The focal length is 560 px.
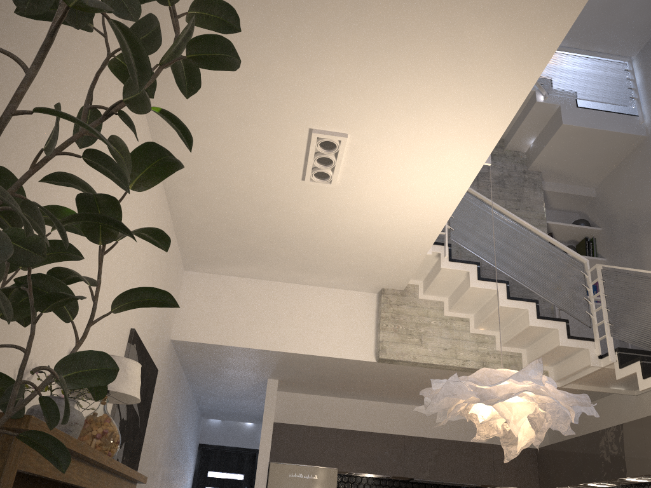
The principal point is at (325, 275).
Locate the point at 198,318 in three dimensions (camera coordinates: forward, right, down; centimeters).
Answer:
(617, -139, 47)

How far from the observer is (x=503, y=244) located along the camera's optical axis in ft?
18.9

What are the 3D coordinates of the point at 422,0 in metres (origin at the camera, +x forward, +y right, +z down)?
(2.99, 0.51, -1.46)

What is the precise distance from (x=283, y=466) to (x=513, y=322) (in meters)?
3.18

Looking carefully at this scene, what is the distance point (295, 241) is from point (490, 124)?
234cm

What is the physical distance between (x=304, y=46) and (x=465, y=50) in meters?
0.94

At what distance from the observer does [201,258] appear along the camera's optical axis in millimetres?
6055

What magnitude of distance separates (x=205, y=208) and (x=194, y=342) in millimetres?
1670

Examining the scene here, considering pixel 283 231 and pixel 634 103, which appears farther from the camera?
pixel 634 103

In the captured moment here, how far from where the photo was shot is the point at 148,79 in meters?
1.18

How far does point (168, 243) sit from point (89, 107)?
1.86 feet

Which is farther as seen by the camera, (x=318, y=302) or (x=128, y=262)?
(x=318, y=302)

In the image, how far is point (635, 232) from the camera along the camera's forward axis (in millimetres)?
6593

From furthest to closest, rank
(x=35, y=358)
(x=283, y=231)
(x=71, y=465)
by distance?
(x=283, y=231) > (x=35, y=358) > (x=71, y=465)

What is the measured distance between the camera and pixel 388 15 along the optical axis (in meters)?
3.09

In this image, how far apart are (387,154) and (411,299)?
2531 millimetres

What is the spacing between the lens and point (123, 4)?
4.20ft

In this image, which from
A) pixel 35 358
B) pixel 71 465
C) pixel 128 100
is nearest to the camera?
pixel 128 100

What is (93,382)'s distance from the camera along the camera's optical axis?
4.79 ft

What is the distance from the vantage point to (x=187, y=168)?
4.56 m

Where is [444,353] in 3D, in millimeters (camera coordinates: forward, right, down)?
(6151, 1295, 860)

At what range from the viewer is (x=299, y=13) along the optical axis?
3.12 m

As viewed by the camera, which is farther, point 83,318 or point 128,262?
point 128,262
